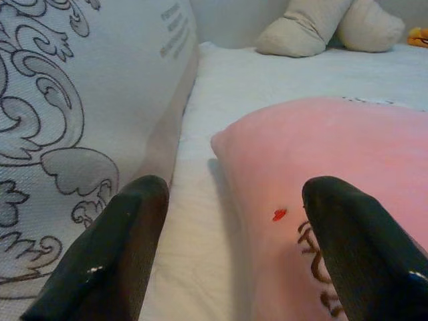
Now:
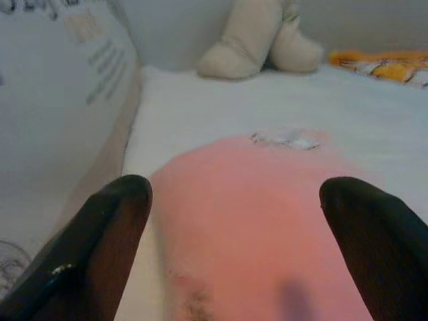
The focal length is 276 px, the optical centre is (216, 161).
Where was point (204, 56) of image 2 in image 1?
[266, 31]
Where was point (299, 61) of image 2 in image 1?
[372, 39]
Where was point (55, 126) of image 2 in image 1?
[133, 66]
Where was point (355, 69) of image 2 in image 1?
out of view
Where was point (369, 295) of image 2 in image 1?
on the gripper
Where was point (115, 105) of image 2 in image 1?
[180, 68]
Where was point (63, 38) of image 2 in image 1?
out of view
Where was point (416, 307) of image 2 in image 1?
on the gripper
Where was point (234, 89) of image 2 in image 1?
[298, 65]
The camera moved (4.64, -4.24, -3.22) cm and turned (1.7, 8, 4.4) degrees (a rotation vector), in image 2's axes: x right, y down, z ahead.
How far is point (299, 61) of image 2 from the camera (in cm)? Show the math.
Same point in image 1: (372, 39)
Lens distortion: small
Without the rotation = (372, 39) rotated by (-1.7, -8, -4.4) degrees = (315, 47)
Shift in x = 315 - 299 = 16 px
Pixels from centre = 315 - 216 = 99 px
Depth = (focal length * move right - pixels from centre * move ahead) / shift = (276 * 4.64 - 99 * (-3.22)) / 16 = (1280.64 - (-318.78)) / 16 = 1599.42 / 16 = 100.0 cm
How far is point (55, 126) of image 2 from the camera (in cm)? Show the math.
Same point in image 1: (133, 66)
Lens distortion: small
Without the rotation = (133, 66) rotated by (-1.7, -8, -4.4) degrees = (83, 78)
Shift in y = 78 - 126 = -48 px
Pixels from centre = 78 - 161 = -83 px
Depth = (focal length * move down - pixels from centre * move ahead) / shift = (276 * (-4.24) - (-83) * (-3.22)) / (-48) = (-1170.24 - 267.26) / (-48) = -1437.5 / (-48) = 29.9 cm
